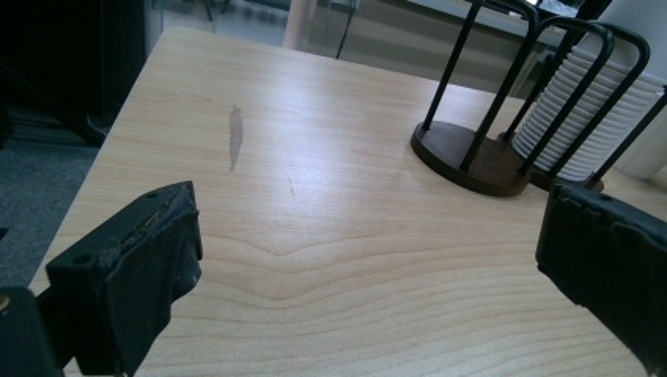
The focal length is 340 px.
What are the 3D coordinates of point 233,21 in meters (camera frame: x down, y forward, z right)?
(-1.407, 2.859, -0.829)

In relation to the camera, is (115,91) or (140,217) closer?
(140,217)

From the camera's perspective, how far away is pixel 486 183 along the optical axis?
26.4 cm

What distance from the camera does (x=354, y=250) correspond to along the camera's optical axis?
179 millimetres

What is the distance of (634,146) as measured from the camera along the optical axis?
0.409 m

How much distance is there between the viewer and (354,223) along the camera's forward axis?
19.7 centimetres

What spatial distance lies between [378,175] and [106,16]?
49.35 inches

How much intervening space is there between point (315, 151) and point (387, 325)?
14.0 cm

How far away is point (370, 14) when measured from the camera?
1.456m

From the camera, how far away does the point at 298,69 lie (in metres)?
0.391

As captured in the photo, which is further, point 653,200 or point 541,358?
point 653,200

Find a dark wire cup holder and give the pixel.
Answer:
(480, 157)

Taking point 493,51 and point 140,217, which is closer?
point 140,217

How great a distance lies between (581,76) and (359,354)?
290 millimetres

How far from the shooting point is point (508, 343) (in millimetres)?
158

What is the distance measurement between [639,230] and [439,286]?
12.0 centimetres

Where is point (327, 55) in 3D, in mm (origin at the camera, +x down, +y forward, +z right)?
(-586, 1508, -17)

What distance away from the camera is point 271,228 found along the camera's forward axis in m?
0.175
